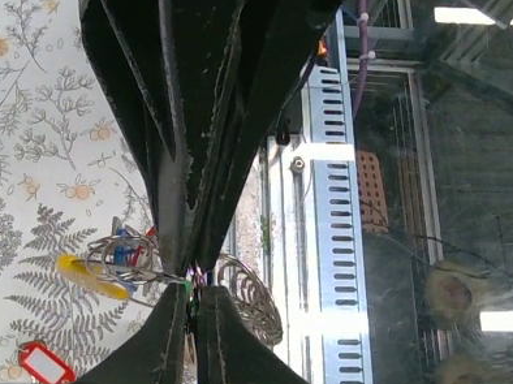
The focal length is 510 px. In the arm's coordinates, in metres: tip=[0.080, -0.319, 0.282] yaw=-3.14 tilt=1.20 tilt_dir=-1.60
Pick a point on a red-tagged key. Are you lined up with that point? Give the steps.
Red-tagged key: at (46, 367)
Going straight down, the gripper lands at: (171, 363)
Error right in the image ≈ -0.098 m
Error up in the image ≈ -0.004 m
Image right, in the arm's axes = (cos(yaw), sin(yaw)) = (cos(-3.14), sin(-3.14)) = (-1.000, -0.002)
Image up, in the arm's axes = (-sin(yaw), cos(yaw)) = (0.002, -1.000)
Move = error right × image right + error up × image up = -0.098 × (-1.000, -0.002) + (-0.004) × (0.002, -1.000) = (0.098, 0.004) m
Goal = tip + move = (0.080, -0.319) + (0.098, 0.004) = (0.178, -0.315) m
Length of the move = √(0.098² + 0.004²) = 0.098 m
Lined up (within 0.02 m)? 0.098 ≥ 0.02, so no
